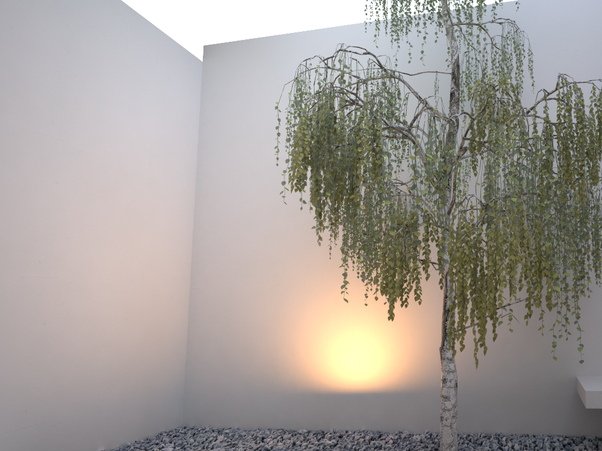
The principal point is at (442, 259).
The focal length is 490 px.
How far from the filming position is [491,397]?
3666 millimetres

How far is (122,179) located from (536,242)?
3.05 m

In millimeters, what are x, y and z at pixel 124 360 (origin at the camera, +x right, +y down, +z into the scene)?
(-2268, 739, 3579)

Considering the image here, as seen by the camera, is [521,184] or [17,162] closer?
[521,184]

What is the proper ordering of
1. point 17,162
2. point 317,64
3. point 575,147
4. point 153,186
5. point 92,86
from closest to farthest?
point 575,147, point 17,162, point 92,86, point 153,186, point 317,64

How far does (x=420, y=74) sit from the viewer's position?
161 inches

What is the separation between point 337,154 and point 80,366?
221 cm

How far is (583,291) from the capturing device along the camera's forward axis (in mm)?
3055

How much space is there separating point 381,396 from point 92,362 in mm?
1987

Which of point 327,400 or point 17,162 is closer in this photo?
point 17,162

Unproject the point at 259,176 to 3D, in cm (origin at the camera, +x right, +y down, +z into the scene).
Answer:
(-157, -71, 426)

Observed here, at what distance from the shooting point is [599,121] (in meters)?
2.75

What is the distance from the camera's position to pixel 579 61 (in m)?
3.83

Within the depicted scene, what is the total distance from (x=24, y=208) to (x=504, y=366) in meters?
3.23

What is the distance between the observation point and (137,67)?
3.76m

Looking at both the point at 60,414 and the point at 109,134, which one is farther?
the point at 109,134

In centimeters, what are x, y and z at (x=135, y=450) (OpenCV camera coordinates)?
(-205, 131, 337)

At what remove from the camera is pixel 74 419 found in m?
3.18

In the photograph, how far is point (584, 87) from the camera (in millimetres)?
3795

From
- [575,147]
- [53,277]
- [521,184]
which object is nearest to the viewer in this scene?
[521,184]

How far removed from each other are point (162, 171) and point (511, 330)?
121 inches

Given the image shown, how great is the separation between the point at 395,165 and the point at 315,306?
51.3 inches

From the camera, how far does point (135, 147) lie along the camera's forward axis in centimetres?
373
